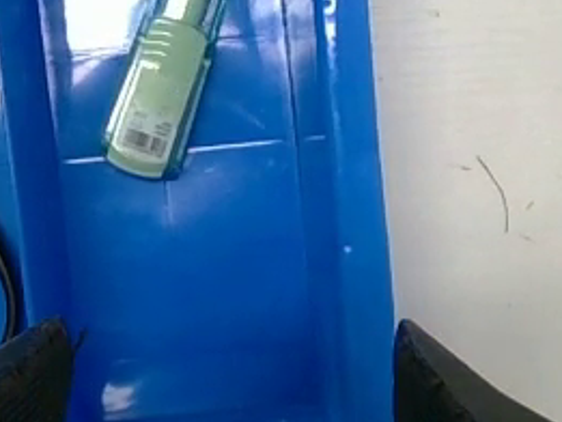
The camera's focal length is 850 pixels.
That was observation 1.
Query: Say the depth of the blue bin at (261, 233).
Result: 28.0 centimetres
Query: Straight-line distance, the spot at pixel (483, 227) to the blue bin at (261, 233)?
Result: 7.6 centimetres
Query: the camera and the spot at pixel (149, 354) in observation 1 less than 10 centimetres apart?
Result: no
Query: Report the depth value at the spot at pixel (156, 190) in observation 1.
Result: 27.7 centimetres
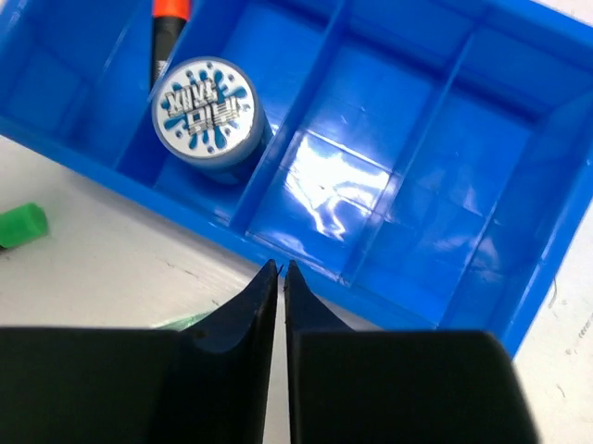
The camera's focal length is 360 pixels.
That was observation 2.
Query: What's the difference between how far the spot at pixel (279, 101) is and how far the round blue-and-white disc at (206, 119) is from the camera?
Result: 7.1 centimetres
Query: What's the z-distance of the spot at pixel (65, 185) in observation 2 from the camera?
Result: 29.0 centimetres
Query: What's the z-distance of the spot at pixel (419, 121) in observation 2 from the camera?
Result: 26.3 centimetres
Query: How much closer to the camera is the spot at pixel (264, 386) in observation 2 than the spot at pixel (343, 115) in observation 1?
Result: 13.1 centimetres
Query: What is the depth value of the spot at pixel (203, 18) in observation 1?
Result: 26.7 centimetres
